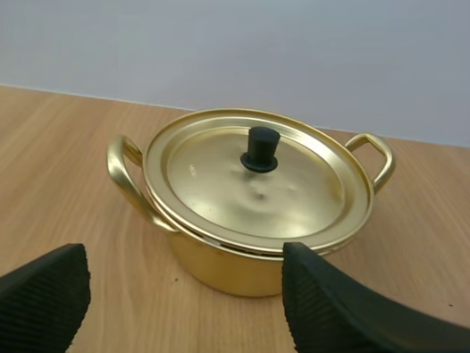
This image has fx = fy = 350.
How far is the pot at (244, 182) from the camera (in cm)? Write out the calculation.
Physical size ≈ 16.0 cm
Edges: (110, 173), (361, 227)
Size in pixels = √((361 − 110)² + (227 − 173)²) = 257 px
Distance = focal length × physical size / size in pixels = 350 × 16.0 / 257 = 21.8 cm
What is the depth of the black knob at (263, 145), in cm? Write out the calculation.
Physical size ≈ 3.2 cm
Edges: (255, 171), (269, 128)
Size in pixels = √((269 − 255)² + (171 − 128)²) = 45 px
Distance = focal length × physical size / size in pixels = 350 × 3.2 / 45 = 24.9 cm
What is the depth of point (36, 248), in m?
0.258
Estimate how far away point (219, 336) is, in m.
0.222
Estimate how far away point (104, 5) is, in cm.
39.6
